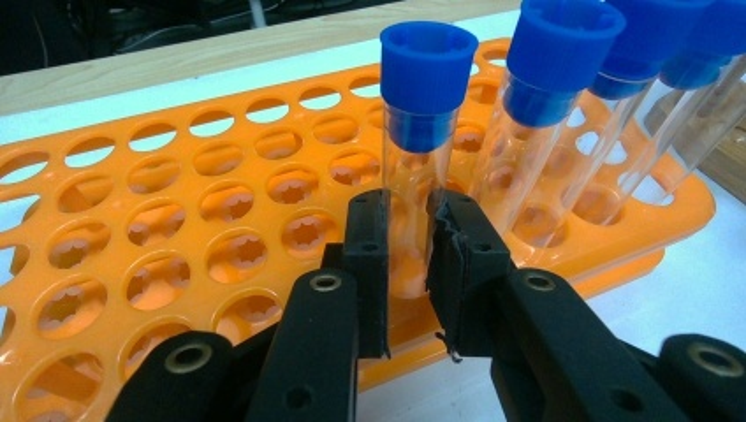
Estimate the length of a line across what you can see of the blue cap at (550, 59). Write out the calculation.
Physical size ~ 1.5 cm
Opposite edges: (511, 49), (596, 72)
Apparent size = sqrt((596 - 511)**2 + (72 - 49)**2) = 88 px
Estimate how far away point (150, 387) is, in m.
0.05
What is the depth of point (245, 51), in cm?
32.0
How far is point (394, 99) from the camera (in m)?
0.06
